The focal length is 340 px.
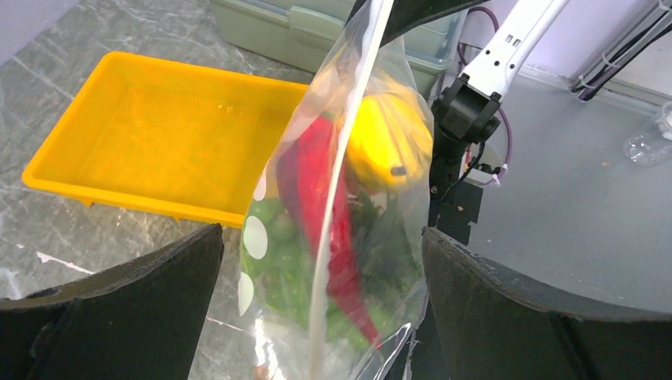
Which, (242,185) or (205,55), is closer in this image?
(242,185)

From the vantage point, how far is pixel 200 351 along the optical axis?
16.04 inches

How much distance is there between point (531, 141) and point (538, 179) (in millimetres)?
81

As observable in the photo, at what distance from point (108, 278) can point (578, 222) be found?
0.641 meters

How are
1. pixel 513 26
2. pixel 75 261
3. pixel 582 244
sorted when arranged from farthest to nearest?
pixel 582 244 → pixel 75 261 → pixel 513 26

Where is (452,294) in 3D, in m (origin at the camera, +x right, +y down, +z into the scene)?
(0.038, 0.033, 0.109)

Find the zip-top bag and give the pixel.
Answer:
(396, 80)

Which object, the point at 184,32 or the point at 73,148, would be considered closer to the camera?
the point at 73,148

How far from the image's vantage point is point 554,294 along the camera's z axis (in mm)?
79

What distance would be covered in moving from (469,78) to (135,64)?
0.501 m

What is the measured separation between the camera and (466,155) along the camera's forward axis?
57.4 centimetres

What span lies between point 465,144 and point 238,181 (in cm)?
35.0

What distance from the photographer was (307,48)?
22.62 inches

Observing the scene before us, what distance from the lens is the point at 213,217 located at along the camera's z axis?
1.385 feet

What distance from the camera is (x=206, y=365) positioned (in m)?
0.401

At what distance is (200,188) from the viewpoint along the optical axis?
50.3 cm

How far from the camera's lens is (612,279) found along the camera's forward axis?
1.649ft

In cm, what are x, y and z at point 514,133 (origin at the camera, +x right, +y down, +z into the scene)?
(32.6, -10.7, 61.7)
